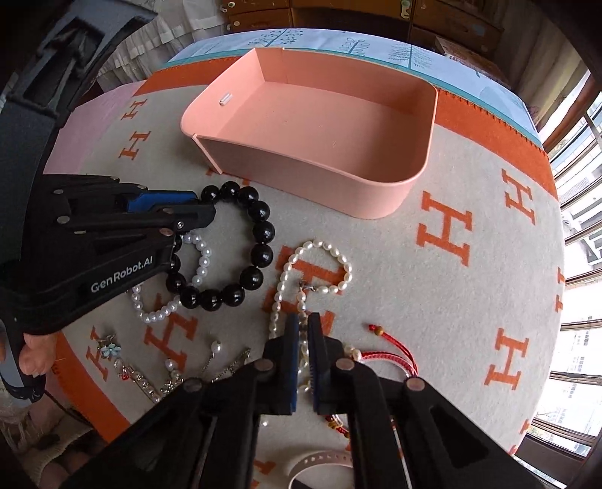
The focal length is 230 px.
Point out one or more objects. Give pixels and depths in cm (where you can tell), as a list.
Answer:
- white pearl bracelet (203, 263)
- cream pearl strand (320, 248)
- flower charm (111, 350)
- red cord bracelet (390, 355)
- box (307, 169): 13.2 cm
- watch strap (320, 459)

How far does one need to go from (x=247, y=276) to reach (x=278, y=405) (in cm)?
10.5

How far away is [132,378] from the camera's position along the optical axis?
159mm

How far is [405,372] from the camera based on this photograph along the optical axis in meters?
0.139

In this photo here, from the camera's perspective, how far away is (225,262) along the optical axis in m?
0.174

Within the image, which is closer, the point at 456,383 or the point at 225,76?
the point at 456,383

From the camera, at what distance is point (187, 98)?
9.59 inches

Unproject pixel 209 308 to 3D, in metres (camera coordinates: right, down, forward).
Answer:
(-0.067, 0.036, 0.156)

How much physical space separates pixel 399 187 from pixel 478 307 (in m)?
0.118

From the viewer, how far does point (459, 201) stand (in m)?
0.163

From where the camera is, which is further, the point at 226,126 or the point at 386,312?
the point at 226,126

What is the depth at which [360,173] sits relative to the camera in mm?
177

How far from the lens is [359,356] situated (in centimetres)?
14.2

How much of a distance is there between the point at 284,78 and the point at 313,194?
171mm

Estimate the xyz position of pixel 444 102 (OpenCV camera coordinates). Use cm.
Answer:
(17.4, -19.1, 19.0)

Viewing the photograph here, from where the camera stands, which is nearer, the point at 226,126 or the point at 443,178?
the point at 443,178

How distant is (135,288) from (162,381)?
0.089 m

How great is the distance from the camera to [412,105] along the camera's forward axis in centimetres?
17.5
